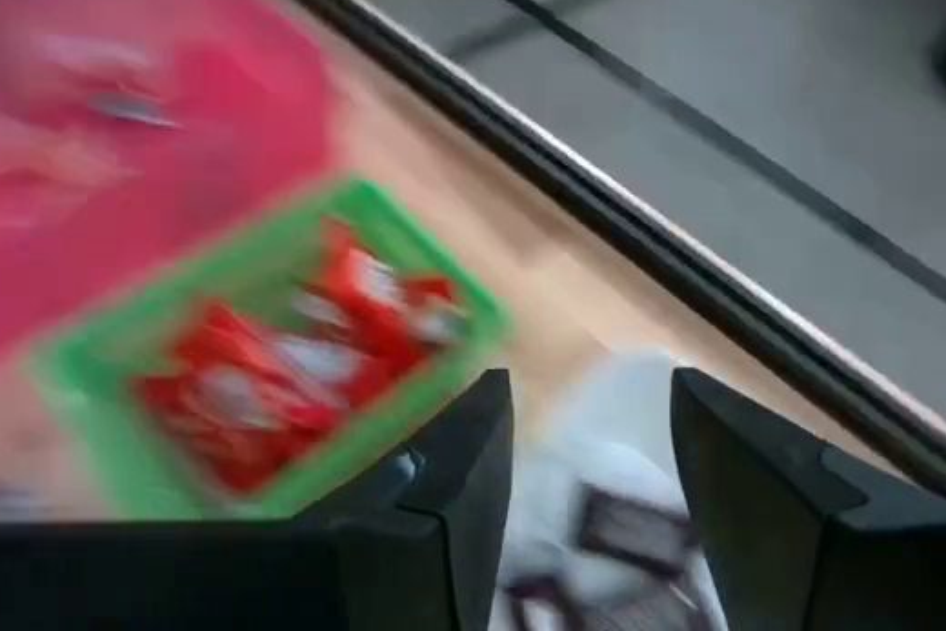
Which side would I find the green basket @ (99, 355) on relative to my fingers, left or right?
left
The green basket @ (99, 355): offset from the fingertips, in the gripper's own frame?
left 19.5 centimetres; down 5.0 centimetres; forward 12.0 centimetres
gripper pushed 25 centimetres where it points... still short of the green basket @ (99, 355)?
no
